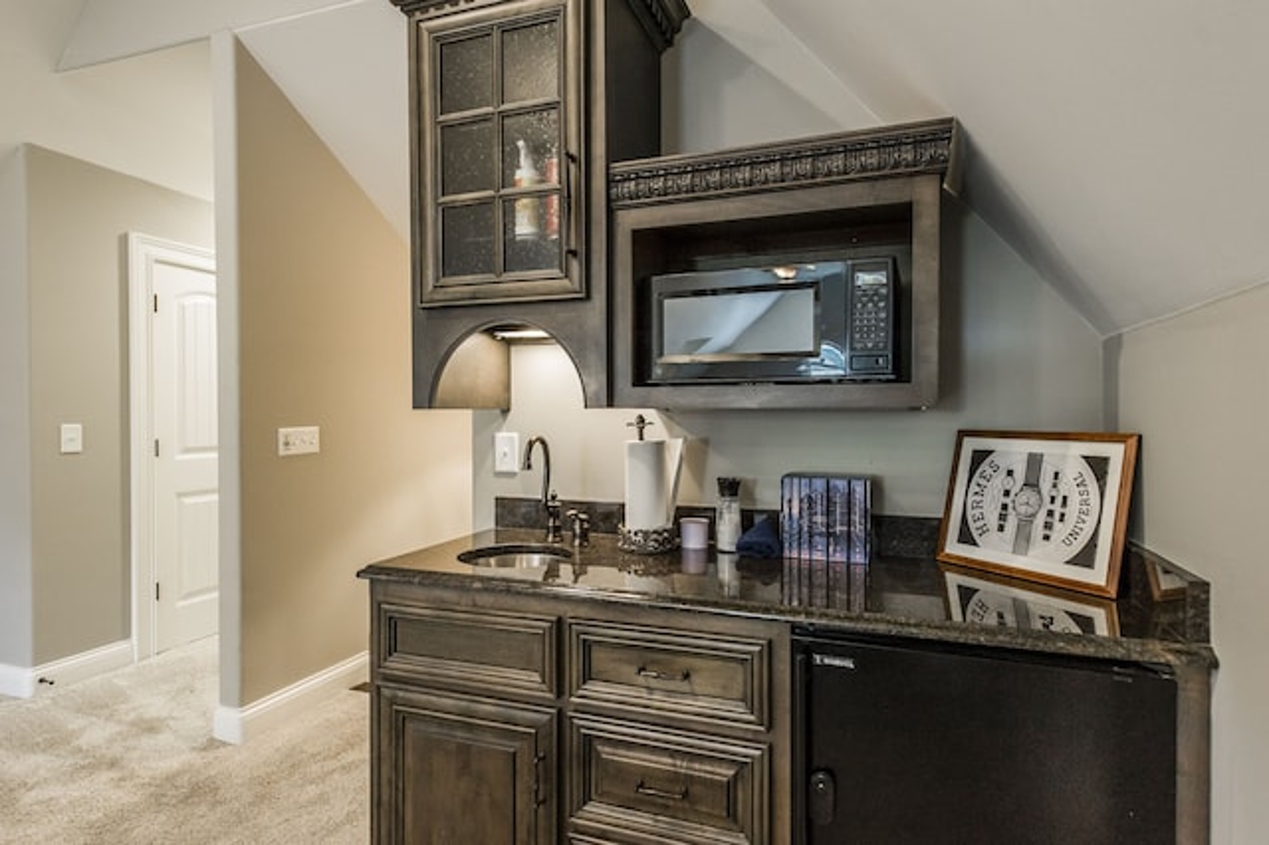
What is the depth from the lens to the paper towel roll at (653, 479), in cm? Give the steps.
Edges: (652, 438), (650, 530)
Real span across the view ≈ 25.4 cm
Span in the image = sqrt((652 - 650)^2 + (530 - 438)^2) = 92 px
Focal length ≈ 720 px
Distance = focal length * real span / span in the image = 720 * 25.4 / 92 = 198.8 cm
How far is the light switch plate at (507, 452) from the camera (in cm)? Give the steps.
Edges: (507, 431), (507, 474)
Real span across the view ≈ 14.5 cm
Span in the image = 474 - 431 = 43 px
Distance = focal length * real span / span in the image = 720 * 14.5 / 43 = 242.8 cm
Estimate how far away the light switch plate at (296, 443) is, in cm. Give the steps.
Edges: (277, 441), (320, 441)
Real span across the view ≈ 17.7 cm
Span in the image = 320 - 277 = 43 px
Distance = focal length * real span / span in the image = 720 * 17.7 / 43 = 296.4 cm
